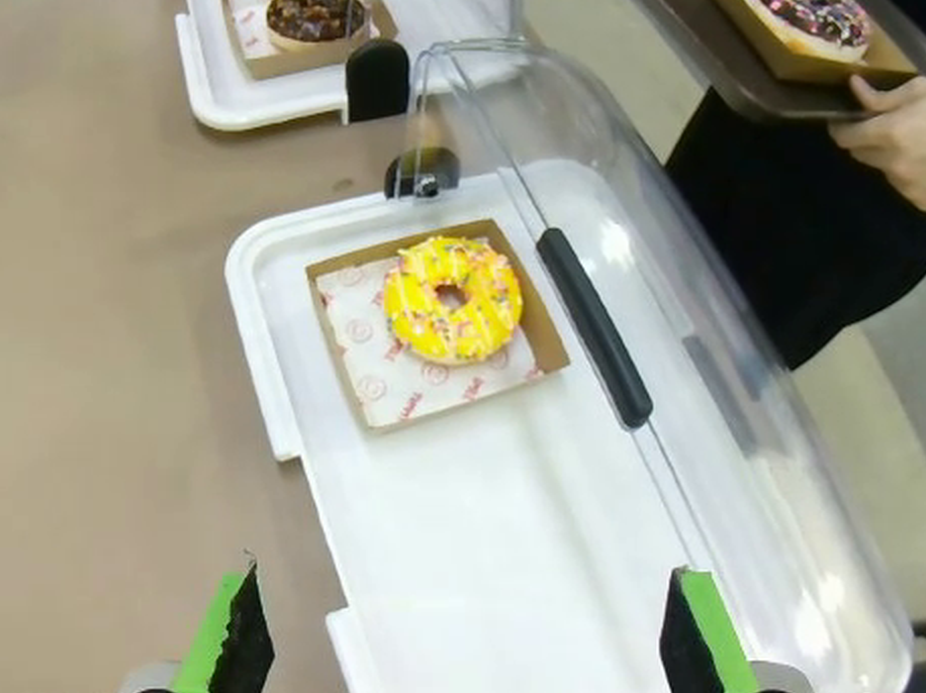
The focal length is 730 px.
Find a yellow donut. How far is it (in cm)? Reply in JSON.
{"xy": [451, 334], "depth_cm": 48.0}
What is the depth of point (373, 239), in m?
0.524
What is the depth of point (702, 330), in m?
0.331
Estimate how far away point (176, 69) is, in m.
0.615
